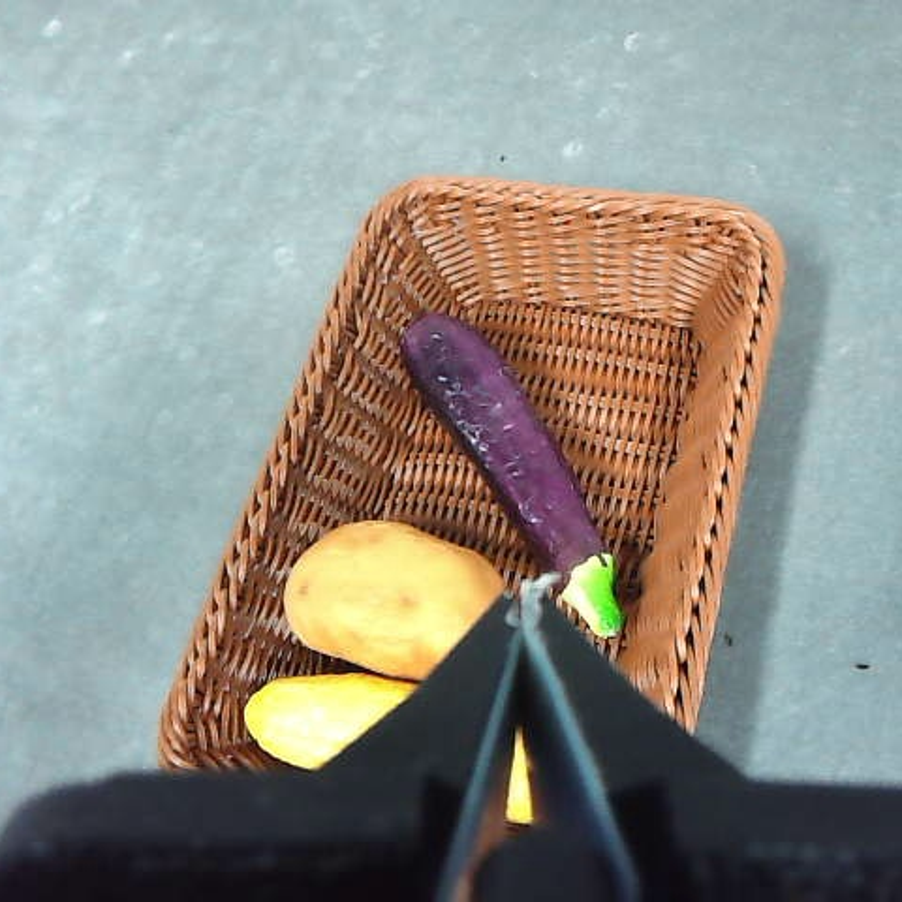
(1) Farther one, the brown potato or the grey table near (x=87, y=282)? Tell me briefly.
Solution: The grey table is farther.
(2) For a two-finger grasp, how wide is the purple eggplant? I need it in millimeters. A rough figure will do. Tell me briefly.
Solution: Best guess: 32 mm.
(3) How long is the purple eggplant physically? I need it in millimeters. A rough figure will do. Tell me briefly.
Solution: 151 mm end to end.
